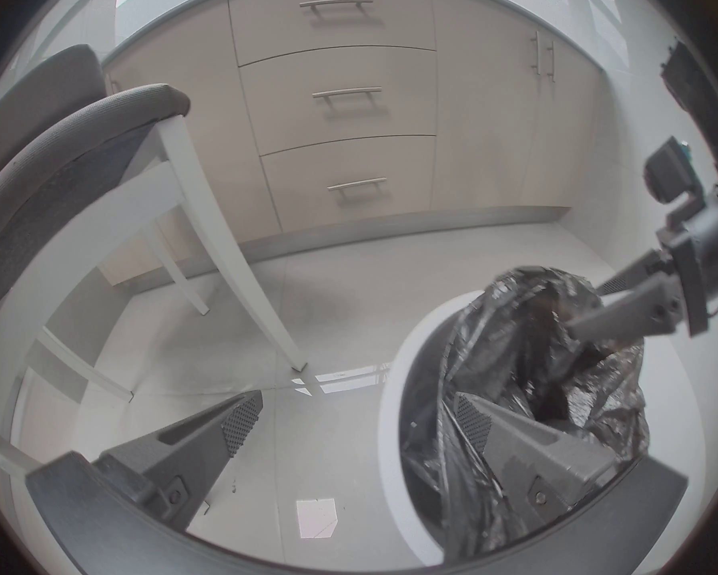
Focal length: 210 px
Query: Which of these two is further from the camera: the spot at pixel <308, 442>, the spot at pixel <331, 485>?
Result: the spot at pixel <308, 442>
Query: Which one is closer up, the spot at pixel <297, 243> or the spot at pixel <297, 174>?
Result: the spot at pixel <297, 174>
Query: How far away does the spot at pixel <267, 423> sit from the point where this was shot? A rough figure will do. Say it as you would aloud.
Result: thirty-two centimetres
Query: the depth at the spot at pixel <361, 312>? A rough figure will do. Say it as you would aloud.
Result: forty-nine centimetres
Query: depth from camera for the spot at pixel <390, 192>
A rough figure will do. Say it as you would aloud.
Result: fifty-six centimetres
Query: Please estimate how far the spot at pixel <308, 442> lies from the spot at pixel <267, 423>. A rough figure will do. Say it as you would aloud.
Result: nine centimetres
